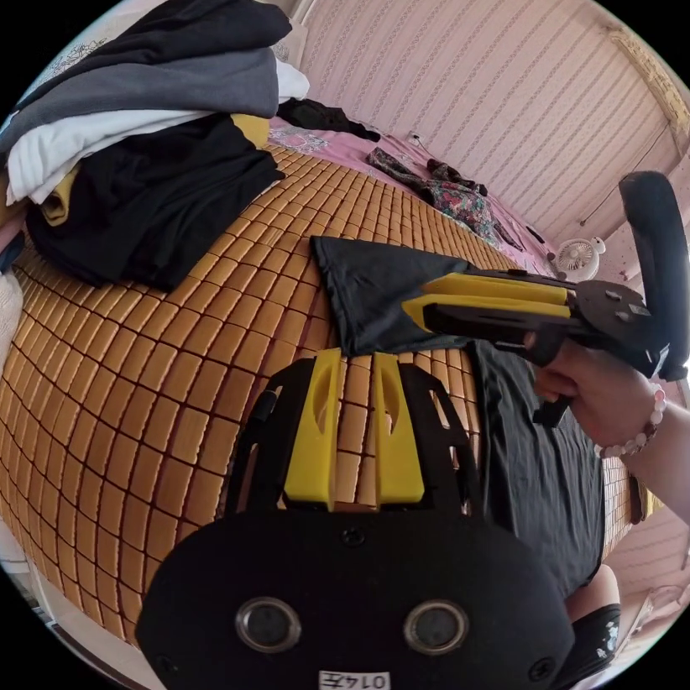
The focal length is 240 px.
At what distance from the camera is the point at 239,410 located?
0.163 meters

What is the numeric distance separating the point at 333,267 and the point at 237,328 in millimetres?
132

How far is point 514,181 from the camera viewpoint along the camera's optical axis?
3.722ft

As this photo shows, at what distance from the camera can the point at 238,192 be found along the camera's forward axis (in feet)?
0.825

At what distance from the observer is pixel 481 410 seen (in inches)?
9.30

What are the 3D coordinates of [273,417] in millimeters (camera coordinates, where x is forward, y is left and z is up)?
(82, 27, -26)

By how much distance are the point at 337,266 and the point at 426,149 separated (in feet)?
5.087

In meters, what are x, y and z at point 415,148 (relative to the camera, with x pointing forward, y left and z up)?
(1.022, -0.372, 1.118)

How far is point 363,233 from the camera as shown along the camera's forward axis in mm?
335

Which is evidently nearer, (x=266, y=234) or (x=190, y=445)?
(x=190, y=445)

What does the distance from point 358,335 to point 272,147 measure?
548 millimetres

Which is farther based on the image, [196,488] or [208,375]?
[208,375]

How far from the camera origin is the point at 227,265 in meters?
0.228

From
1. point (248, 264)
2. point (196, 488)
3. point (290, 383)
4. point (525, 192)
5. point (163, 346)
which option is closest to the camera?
point (290, 383)

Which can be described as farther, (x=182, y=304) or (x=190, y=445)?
(x=182, y=304)

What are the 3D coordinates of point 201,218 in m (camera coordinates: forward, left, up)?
(0.215, 0.161, 0.139)

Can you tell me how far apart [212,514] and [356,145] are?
0.979 m

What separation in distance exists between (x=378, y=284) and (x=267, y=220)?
0.569 feet

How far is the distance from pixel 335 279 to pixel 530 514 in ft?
1.230

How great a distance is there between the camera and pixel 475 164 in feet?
3.742

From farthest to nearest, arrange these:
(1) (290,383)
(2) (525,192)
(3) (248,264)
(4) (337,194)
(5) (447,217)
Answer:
1. (2) (525,192)
2. (5) (447,217)
3. (4) (337,194)
4. (3) (248,264)
5. (1) (290,383)

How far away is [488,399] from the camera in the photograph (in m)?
0.243

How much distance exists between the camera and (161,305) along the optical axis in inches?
7.12
